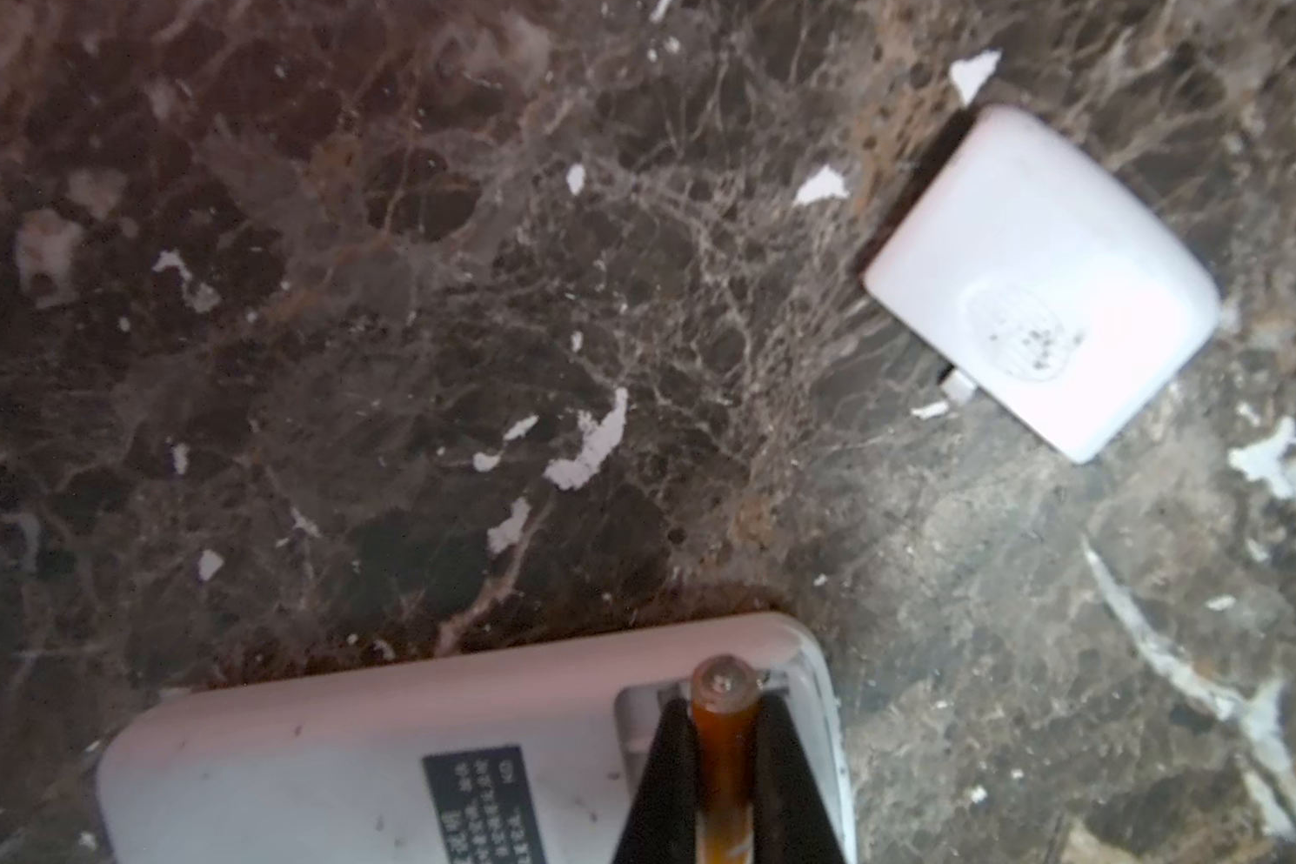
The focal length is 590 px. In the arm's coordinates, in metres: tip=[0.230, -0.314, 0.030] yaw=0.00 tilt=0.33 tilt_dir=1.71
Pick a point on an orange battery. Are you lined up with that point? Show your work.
Orange battery: at (721, 681)
Going straight down, the gripper lands at: (722, 662)
Offset right in the image ~ 0.000 m
Offset up in the image ~ 0.011 m (measured in the arm's xy plane; from this camera angle, the point appears below the landing spot)
Image right, in the arm's axes = (cos(yaw), sin(yaw)) = (cos(0.00), sin(0.00)) = (1.000, 0.000)
Image up, in the arm's axes = (-sin(yaw), cos(yaw)) = (0.000, 1.000)
Move = offset right * image right + offset up * image up = 0.000 * (1.000, 0.000) + 0.011 * (0.000, 1.000) = (0.000, 0.011) m
New position = tip + move = (0.230, -0.314) + (0.000, 0.011) = (0.230, -0.303) m
Distance to move = sqrt(0.000**2 + 0.011**2) = 0.011 m
Lined up (within 0.02 m)? 0.011 < 0.02, so yes
